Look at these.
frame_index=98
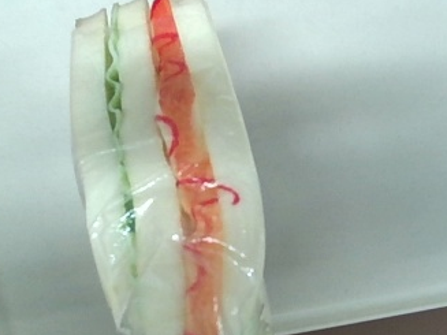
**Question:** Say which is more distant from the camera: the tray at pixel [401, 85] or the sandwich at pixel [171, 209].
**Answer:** the tray

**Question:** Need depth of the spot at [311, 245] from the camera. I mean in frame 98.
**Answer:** 0.345 m

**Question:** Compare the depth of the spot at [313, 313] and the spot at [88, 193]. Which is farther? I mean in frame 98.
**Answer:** the spot at [313, 313]

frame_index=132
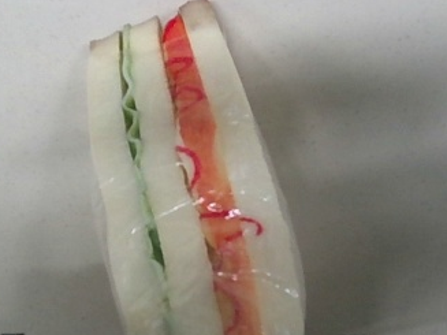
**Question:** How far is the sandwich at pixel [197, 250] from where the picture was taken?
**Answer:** 0.142 m

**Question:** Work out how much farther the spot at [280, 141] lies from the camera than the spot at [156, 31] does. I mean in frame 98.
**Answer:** 0.152 m

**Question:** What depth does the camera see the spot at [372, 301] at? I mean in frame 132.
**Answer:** 0.229 m

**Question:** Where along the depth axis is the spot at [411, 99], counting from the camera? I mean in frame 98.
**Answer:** 0.321 m

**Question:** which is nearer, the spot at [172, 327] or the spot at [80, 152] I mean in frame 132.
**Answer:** the spot at [172, 327]

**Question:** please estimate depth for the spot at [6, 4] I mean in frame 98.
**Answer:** 0.280 m

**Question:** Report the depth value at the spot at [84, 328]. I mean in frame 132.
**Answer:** 0.230 m

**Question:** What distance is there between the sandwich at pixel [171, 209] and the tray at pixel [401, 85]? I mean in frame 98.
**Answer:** 0.226 m

